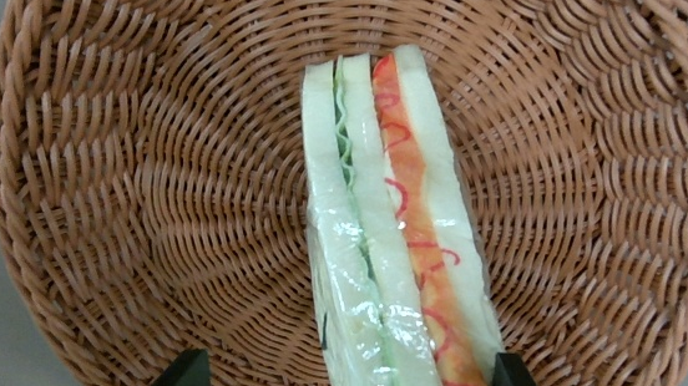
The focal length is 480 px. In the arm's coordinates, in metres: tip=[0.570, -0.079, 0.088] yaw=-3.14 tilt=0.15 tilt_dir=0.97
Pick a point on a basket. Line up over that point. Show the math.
Basket: at (167, 21)
Spot straight below the gripper: (355, 357)
Error right in the picture: about -0.088 m
Error up in the picture: about 0.113 m
Picture right, in the arm's axes = (cos(yaw), sin(yaw)) = (cos(-3.14), sin(-3.14)) = (-1.000, -0.002)
Picture up, in the arm's axes = (-sin(yaw), cos(yaw)) = (0.002, -1.000)
Move = error right * picture right + error up * picture up = -0.088 * (-1.000, -0.002) + 0.113 * (0.002, -1.000) = (0.088, -0.113) m
New position = tip + move = (0.570, -0.079) + (0.088, -0.113) = (0.658, -0.192) m
Length of the move = sqrt(0.088^2 + (-0.113)^2) = 0.143 m
Already lined up (within 0.02 m)? 0.143 >= 0.02, so no
